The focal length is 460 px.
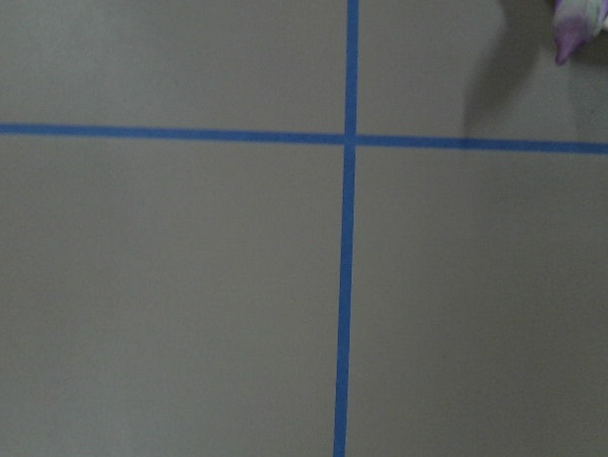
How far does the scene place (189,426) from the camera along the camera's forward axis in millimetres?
378

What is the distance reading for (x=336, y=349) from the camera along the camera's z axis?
1.250 ft

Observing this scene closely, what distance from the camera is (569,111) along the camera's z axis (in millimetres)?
395

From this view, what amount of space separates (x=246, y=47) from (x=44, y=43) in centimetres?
17.9

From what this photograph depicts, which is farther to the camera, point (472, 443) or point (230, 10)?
point (230, 10)

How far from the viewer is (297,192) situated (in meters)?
0.39

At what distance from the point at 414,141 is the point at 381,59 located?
7.7cm

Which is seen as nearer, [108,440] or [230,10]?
[108,440]

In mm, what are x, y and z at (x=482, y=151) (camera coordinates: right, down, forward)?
(152, -66, 393)

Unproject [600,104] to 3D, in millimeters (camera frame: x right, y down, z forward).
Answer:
(255, -107, 395)

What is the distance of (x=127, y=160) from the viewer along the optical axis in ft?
1.30

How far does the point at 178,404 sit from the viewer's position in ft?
1.25

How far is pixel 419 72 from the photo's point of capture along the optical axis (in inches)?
15.73

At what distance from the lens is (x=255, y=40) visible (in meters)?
0.40

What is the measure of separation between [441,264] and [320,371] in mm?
135

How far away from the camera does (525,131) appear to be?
394 millimetres

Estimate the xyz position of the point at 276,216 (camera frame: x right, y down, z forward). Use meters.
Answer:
(-0.023, -0.010, 0.391)

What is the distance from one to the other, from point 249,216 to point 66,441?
24.0 cm

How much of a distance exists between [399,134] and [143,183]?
0.734 ft

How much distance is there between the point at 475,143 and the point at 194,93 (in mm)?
246
